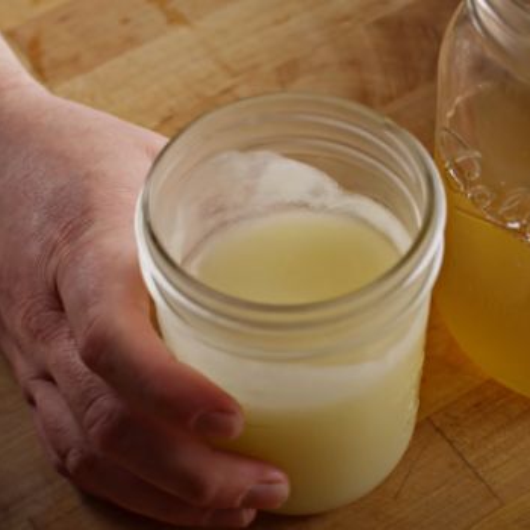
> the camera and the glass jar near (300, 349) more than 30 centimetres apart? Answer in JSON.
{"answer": true}
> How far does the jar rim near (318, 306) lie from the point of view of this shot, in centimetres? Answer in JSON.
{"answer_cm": 59.4}
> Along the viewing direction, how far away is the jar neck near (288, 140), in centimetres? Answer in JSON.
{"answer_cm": 66.0}
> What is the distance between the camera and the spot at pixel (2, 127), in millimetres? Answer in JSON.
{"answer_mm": 731}
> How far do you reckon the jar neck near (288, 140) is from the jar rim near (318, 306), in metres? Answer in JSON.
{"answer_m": 0.082}
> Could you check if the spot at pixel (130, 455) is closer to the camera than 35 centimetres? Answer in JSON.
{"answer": false}
